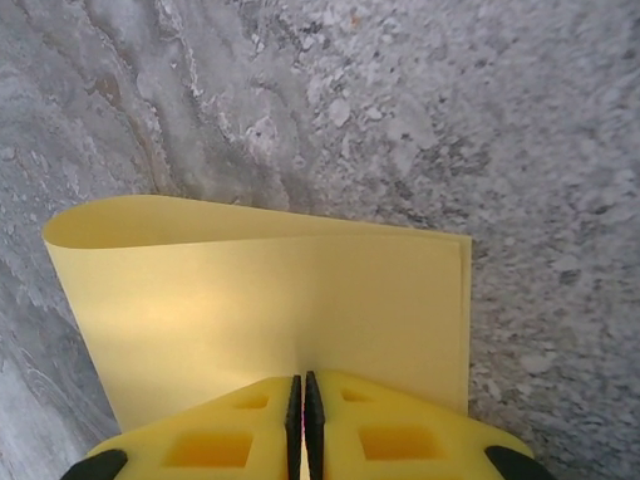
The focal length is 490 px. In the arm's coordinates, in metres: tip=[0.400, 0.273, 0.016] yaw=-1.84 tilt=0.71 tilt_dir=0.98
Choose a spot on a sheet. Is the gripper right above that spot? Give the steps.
Sheet: at (276, 299)
Where the gripper would land: (314, 390)
Gap right in the image: about -0.003 m
Gap up in the image: about 0.020 m
Image right, in the arm's axes = (cos(yaw), sin(yaw)) = (cos(-1.84), sin(-1.84)) = (-0.266, -0.964)
Image up, in the arm's axes = (-sin(yaw), cos(yaw)) = (0.964, -0.266)
Move = gap right * image right + gap up * image up = -0.003 * (-0.266, -0.964) + 0.020 * (0.964, -0.266) = (0.020, -0.002) m
New position = tip + move = (0.400, 0.273) + (0.020, -0.002) = (0.420, 0.271) m
Length of the move = sqrt(0.020^2 + (-0.002)^2) = 0.02010 m
Lined up (within 0.02 m)? 0.02010 >= 0.02, so no
